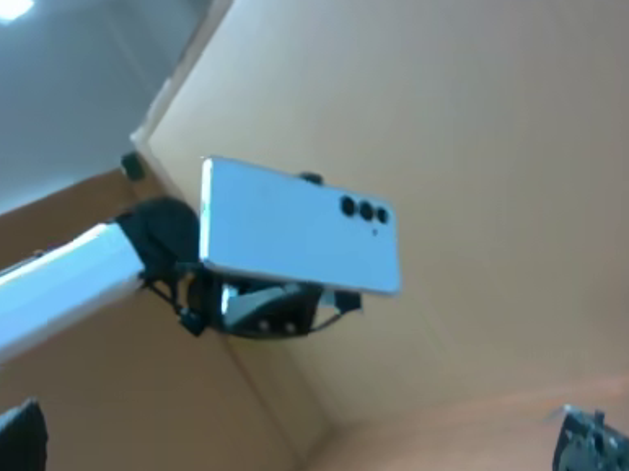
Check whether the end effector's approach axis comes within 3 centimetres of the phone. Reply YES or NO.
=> NO.
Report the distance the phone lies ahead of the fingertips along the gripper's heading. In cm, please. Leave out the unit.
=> 22.9
